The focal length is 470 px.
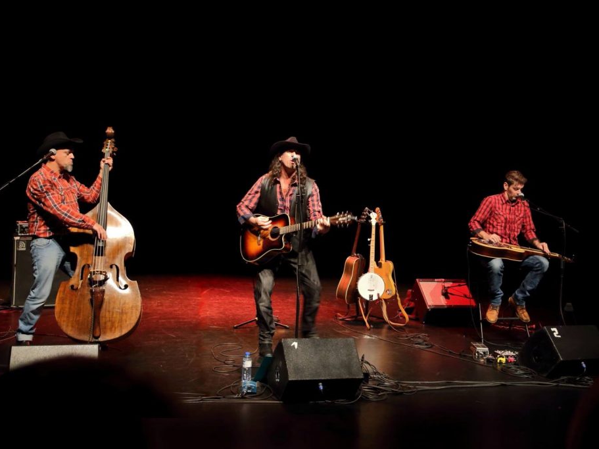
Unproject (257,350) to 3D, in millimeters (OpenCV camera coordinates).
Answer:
(-429, 1279, 4756)

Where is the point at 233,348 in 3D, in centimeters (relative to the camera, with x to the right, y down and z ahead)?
(-67, 127, 478)

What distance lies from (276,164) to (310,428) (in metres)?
2.49

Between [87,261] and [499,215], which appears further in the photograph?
[499,215]

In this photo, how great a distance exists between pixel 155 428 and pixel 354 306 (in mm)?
4525

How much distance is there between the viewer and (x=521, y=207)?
20.3ft

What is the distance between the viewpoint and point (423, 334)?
5.59 metres

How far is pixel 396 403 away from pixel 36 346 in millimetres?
2563

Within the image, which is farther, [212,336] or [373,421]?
[212,336]

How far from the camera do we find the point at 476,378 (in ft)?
13.6

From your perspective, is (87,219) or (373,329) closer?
(87,219)

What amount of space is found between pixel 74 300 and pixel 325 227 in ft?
7.49

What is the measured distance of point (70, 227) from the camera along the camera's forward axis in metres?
4.13

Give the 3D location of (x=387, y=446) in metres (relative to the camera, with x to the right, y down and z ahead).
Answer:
(0.54, 1.35, 2.87)

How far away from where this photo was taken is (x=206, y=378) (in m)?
3.88

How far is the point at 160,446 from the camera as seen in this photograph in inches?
106

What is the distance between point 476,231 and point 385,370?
106 inches

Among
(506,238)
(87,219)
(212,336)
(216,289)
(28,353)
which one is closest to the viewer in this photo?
(28,353)

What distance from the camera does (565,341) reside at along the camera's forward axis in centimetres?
419

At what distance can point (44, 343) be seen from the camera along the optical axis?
4691 millimetres

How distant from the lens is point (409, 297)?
6681 millimetres

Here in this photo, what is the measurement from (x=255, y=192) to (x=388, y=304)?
3.84m

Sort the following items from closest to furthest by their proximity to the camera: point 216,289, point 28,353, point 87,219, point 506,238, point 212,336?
point 28,353
point 87,219
point 212,336
point 506,238
point 216,289
